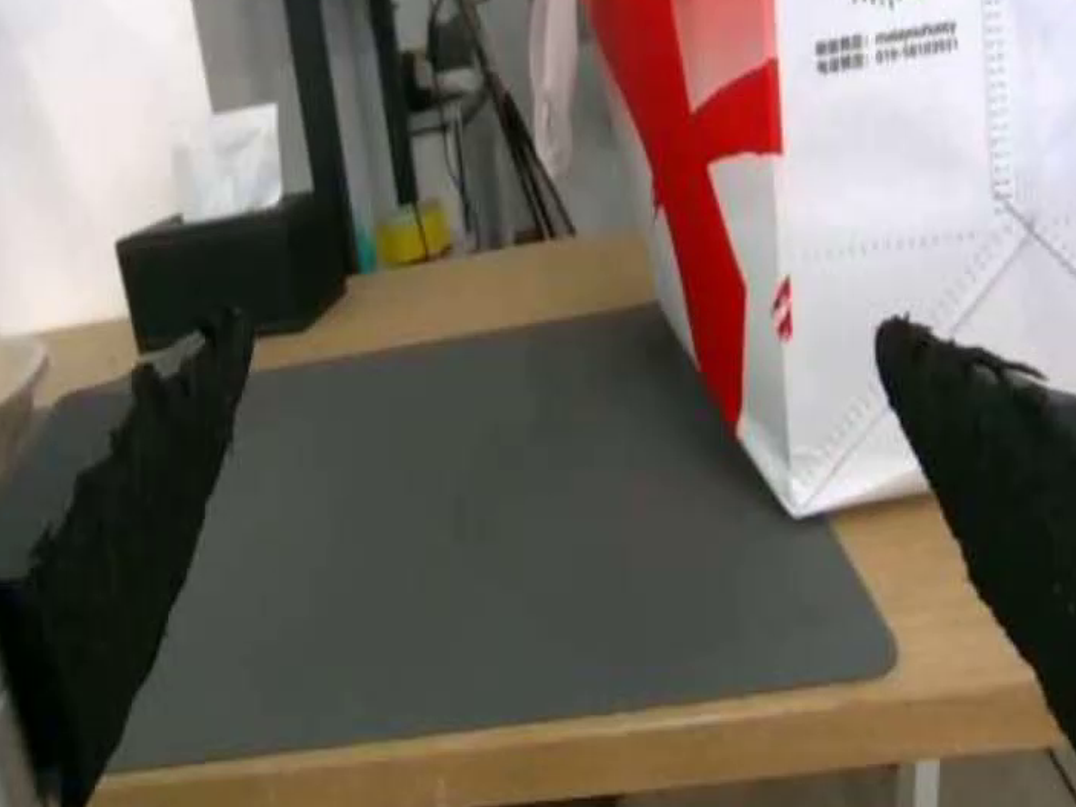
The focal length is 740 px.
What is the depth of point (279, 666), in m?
0.35
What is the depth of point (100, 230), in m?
0.96
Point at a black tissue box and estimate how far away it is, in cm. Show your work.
Position in the image: (271, 264)
Endpoints: (126, 295), (341, 253)
Span in the image = sqrt((341 - 126)^2 + (295 - 253)^2) = 219 px
Physical span ≈ 22.8 cm
Depth = focal length * physical span / span in the image = 740 * 22.8 / 219 = 77.0 cm
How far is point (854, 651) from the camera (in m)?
0.30
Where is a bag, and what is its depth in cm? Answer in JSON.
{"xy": [914, 23], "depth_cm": 31.4}
